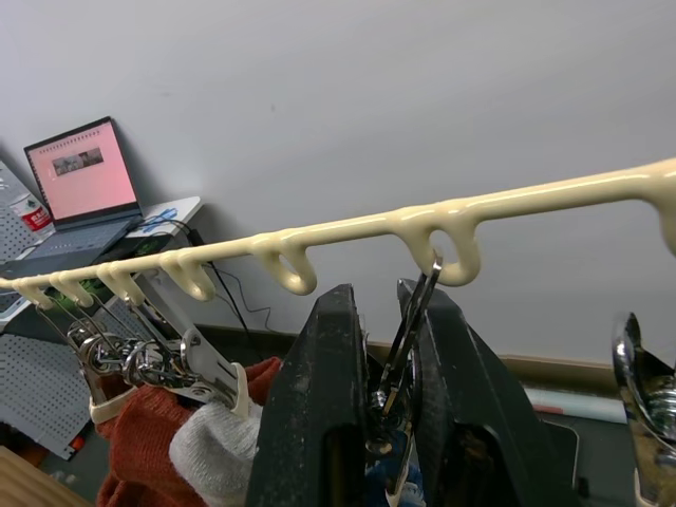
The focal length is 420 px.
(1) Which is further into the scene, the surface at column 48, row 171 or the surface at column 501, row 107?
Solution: the surface at column 48, row 171
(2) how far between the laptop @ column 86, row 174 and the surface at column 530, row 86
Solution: approx. 1.046m
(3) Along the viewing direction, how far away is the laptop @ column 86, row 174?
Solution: approx. 1.064m
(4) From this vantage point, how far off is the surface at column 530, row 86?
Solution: approx. 0.597m
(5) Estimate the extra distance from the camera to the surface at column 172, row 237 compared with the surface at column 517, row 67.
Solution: approx. 0.281m
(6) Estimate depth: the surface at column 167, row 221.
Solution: approx. 0.940m
